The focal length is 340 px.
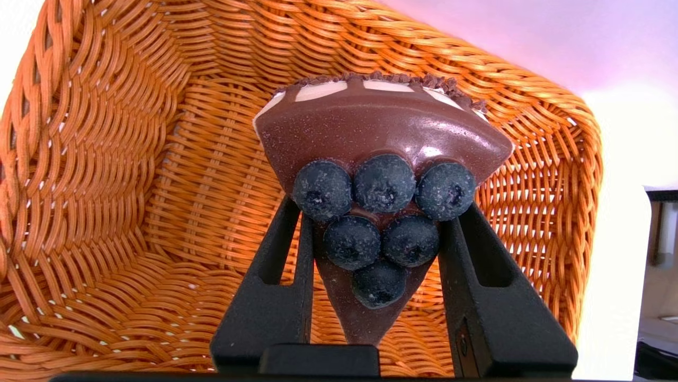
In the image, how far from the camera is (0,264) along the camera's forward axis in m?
0.126

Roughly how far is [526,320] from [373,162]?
4.4 cm

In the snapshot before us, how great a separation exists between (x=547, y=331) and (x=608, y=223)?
34.9 cm

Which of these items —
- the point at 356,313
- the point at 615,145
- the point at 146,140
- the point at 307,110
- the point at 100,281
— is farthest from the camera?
the point at 615,145

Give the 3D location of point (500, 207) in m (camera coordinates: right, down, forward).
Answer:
(0.116, 0.010, 0.251)

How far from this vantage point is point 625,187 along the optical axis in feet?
1.116

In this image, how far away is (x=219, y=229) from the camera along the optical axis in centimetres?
21.8

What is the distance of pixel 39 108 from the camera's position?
0.436 ft

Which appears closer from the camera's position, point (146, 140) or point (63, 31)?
point (63, 31)

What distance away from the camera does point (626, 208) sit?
1.111 feet

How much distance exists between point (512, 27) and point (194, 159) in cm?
19.6

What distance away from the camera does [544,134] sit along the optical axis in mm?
222

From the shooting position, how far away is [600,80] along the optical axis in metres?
0.200

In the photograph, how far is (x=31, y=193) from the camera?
0.445 ft

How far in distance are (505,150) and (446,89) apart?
0.080ft

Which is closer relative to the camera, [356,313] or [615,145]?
[356,313]

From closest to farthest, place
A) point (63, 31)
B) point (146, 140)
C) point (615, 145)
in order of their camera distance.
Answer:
point (63, 31), point (146, 140), point (615, 145)

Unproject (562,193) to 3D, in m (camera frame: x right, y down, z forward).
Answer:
(0.140, 0.000, 0.217)

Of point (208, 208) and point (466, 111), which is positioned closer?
point (466, 111)

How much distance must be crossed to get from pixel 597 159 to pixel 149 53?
0.867 ft

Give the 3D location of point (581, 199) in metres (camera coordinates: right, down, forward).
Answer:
(0.145, 0.003, 0.206)

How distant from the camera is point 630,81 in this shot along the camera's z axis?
0.195 m

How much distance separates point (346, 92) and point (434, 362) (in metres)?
0.186
